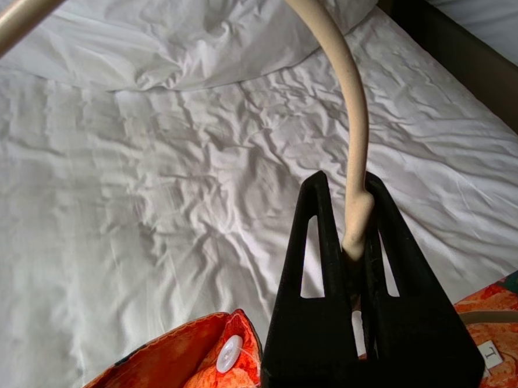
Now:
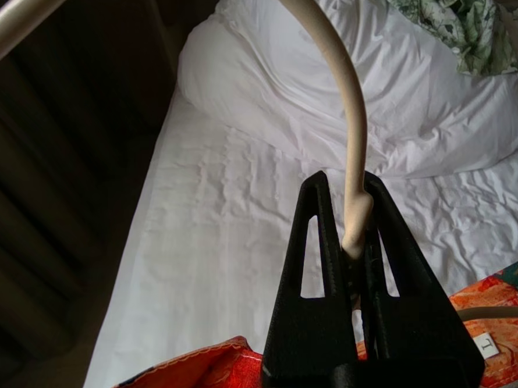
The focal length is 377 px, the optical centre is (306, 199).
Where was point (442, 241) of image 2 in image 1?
[250, 141]
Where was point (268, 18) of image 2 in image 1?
out of view
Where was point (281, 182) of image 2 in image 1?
[54, 114]
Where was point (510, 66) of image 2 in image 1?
out of view
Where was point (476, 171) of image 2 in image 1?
[284, 70]
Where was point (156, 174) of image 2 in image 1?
out of view
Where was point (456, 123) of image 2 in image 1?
[246, 13]
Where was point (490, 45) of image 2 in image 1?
out of view
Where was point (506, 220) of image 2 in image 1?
[315, 109]
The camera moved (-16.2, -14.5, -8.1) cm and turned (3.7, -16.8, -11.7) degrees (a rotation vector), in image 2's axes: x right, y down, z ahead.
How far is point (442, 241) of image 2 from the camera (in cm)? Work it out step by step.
Match in image 1: (250, 141)
Lens distortion: small
Without the rotation = (250, 141) rotated by (-3.7, 16.8, 11.7) degrees = (371, 167)
Shift in y = 167 − 241 = -74 px
Pixels from centre = 167 − 199 = -32 px
Depth = (focal length × move down − pixels from centre × move ahead) ÷ shift = (377 × (-14.5) − (-32) × (-8.1)) ÷ (-74) = (-5466.5 − 259.2) ÷ (-74) = -5725.7 ÷ (-74) = 77.4 cm
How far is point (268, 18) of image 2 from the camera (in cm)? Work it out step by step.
Match in image 1: out of view, so can't triangulate
Estimated depth ≈ 85.8 cm
